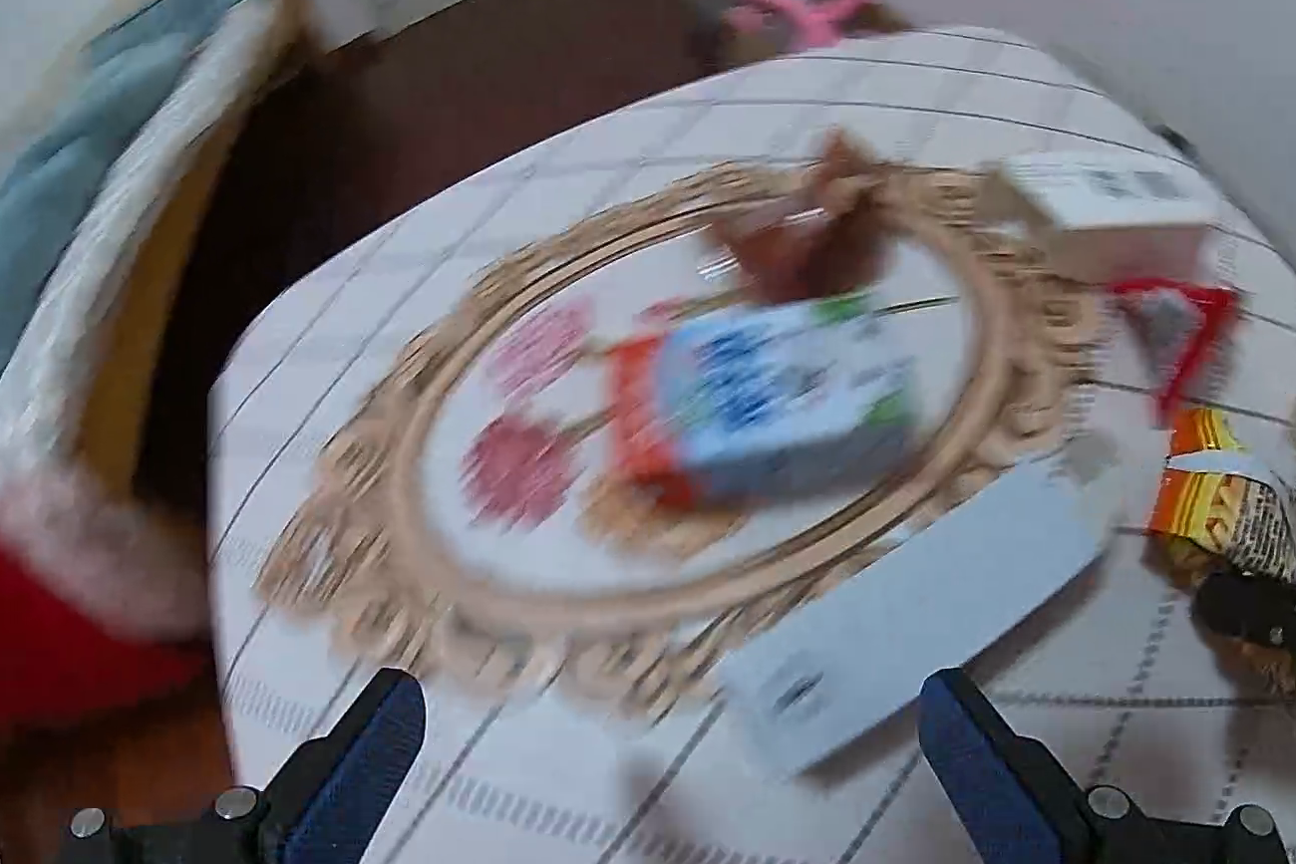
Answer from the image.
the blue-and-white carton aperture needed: 61 mm
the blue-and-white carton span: 90 mm
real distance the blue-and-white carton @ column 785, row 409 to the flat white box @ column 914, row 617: 68 mm
